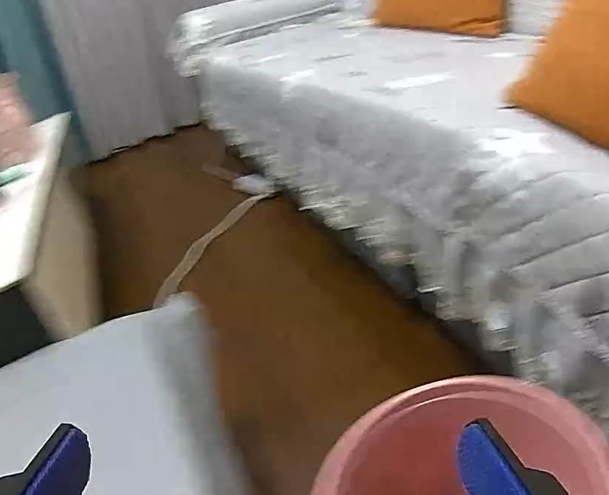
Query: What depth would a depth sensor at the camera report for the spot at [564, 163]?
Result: 41.1 centimetres
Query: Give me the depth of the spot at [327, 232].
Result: 117.3 centimetres
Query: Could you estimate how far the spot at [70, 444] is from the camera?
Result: 8.9 centimetres
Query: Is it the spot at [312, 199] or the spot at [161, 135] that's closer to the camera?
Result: The spot at [312, 199]
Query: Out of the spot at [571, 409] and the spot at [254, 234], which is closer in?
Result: The spot at [571, 409]
